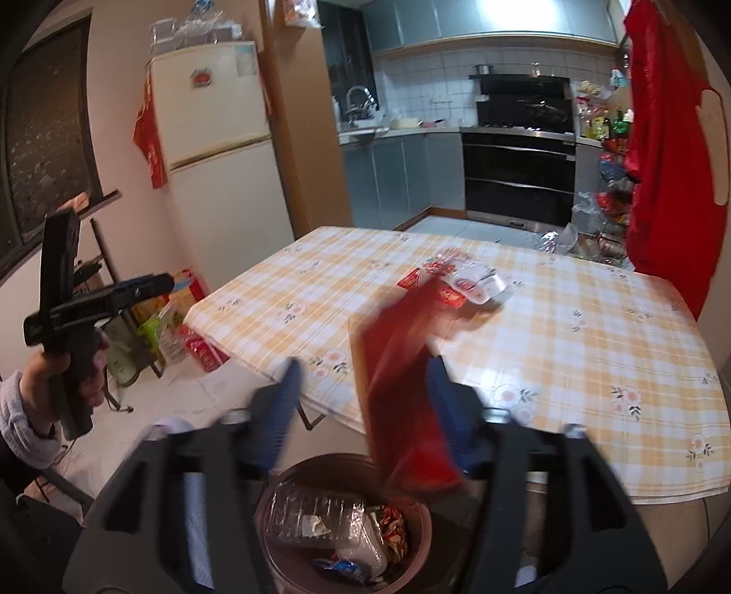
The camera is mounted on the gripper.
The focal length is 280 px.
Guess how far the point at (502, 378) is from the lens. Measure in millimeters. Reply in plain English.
The z-distance from the camera to the point at (502, 378) is 346 millimeters.

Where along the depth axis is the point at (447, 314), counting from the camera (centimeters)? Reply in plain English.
The range from the camera to the point at (447, 314) is 48.4 centimeters.

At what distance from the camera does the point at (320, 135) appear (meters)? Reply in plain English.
The point at (320, 135) has a depth from the camera of 1.168 meters.

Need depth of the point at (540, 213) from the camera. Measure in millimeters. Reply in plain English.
Looking through the camera, the point at (540, 213) is about 1779 millimeters away.

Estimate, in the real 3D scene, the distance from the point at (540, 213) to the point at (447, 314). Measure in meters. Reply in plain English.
The straight-line distance between the point at (540, 213) and the point at (447, 314) is 1.867 meters.

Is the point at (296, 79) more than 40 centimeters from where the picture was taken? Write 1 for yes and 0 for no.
1

